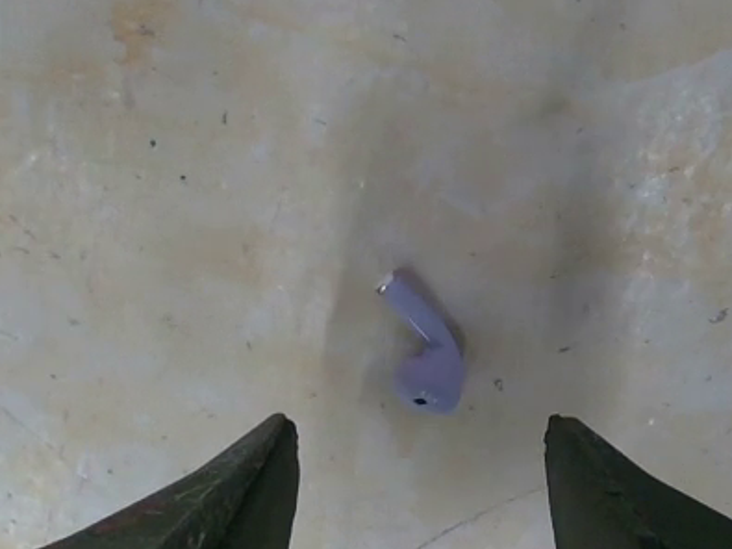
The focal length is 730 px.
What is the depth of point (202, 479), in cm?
10.5
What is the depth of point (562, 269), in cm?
15.5
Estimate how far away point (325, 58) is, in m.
0.141
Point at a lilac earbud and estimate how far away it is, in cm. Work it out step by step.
Position in the image: (429, 351)
Endpoints: (410, 270), (439, 412)
Apparent size = sqrt((439 - 410)^2 + (412 - 270)^2) = 145 px
Actual size ≈ 3.4 cm
Depth = focal length * actual size / apparent size = 730 * 3.4 / 145 = 17.1 cm
